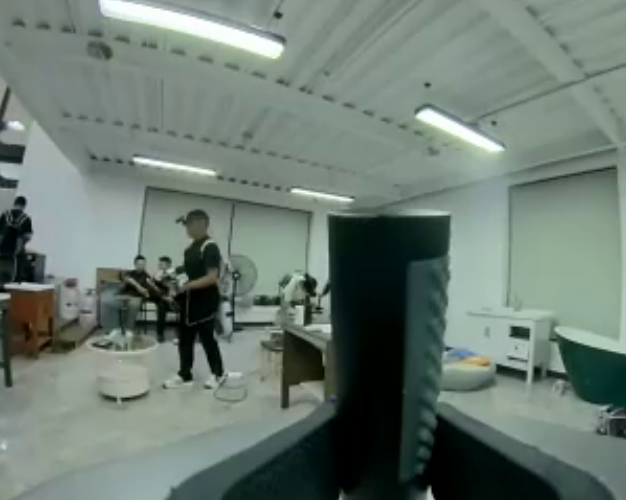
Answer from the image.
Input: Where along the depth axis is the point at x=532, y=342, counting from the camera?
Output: 289.3 centimetres
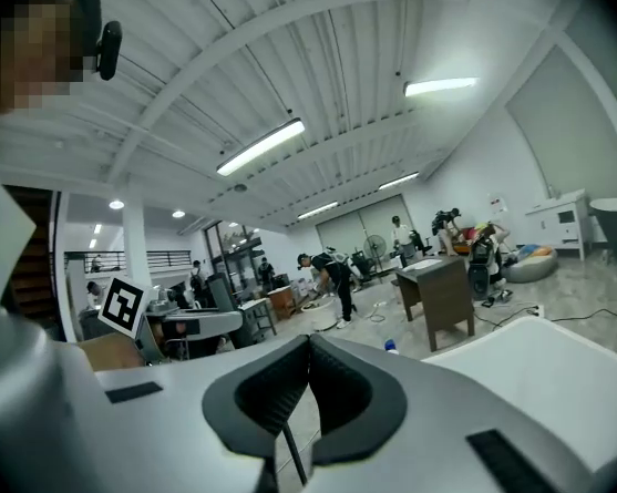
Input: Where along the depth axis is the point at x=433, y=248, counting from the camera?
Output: 438.9 centimetres
